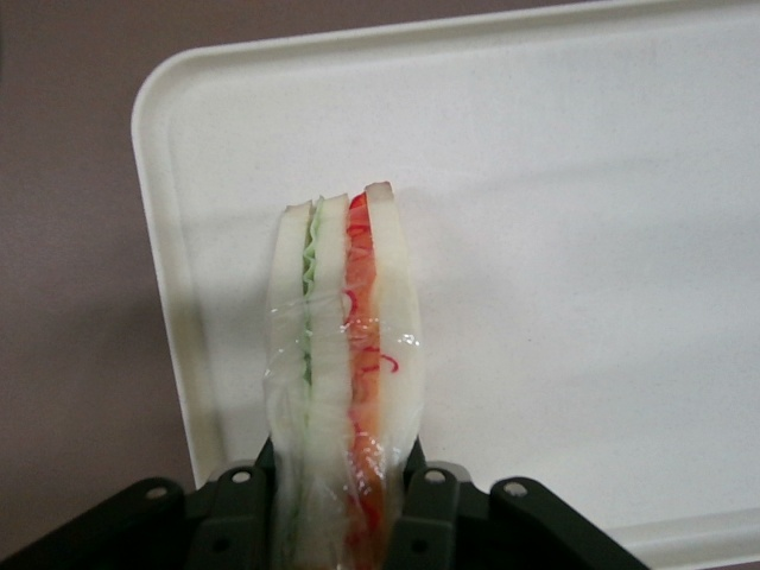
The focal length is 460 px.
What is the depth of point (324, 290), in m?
0.154
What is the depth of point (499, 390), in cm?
22.1
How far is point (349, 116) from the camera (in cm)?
20.6
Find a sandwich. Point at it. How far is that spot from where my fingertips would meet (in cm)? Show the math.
Where the fingertips would meet: at (348, 438), depth ≈ 16.3 cm
Sandwich: at (346, 358), depth ≈ 13.7 cm
Ahead = object depth - fingertip depth = 13.7 - 16.3 = -2.6 cm
Right of the fingertips ≈ 0.1 cm
Down from the fingertips ≈ -3.3 cm
Straight-line distance = sqrt(ahead^2 + right^2 + down^2) = sqrt((-2.6)^2 + 0.1^2 + (-3.3)^2) = 4.2 cm
